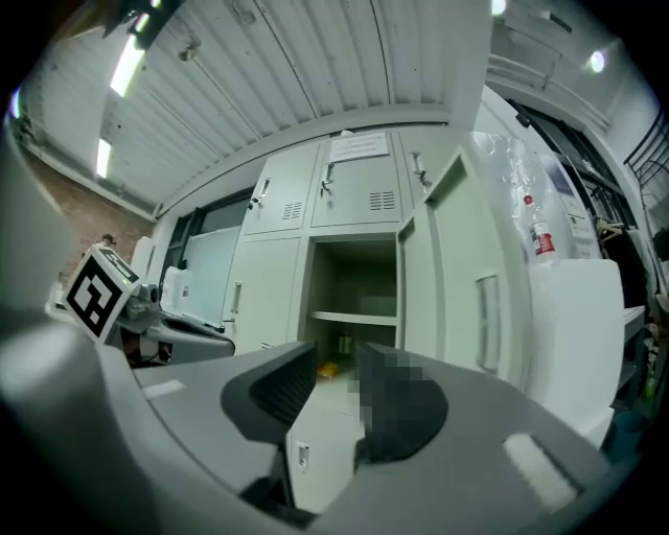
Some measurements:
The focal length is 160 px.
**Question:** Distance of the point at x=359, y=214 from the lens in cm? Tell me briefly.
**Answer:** That's 41.8 centimetres.

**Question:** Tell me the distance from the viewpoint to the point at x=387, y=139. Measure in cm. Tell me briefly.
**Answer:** The camera is 47.1 centimetres from the point at x=387, y=139.

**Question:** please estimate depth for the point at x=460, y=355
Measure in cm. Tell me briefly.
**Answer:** Its depth is about 14.7 centimetres.

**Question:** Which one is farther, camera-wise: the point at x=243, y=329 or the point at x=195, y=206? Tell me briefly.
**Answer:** The point at x=195, y=206 is the more distant one.

